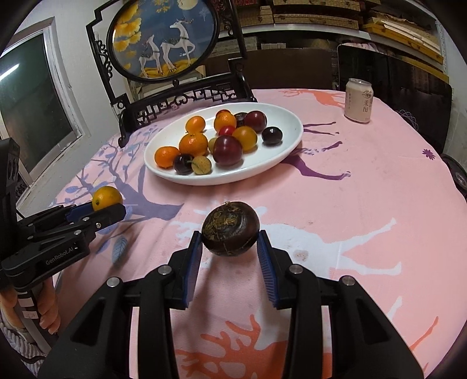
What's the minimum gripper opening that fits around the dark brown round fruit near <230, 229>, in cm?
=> Roughly 4.0 cm
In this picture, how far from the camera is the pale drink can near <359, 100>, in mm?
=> Roughly 260 mm
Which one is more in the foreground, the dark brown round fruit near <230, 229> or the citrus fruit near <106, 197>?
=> The dark brown round fruit
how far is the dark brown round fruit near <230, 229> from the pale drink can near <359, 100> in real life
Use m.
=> Roughly 0.363 m
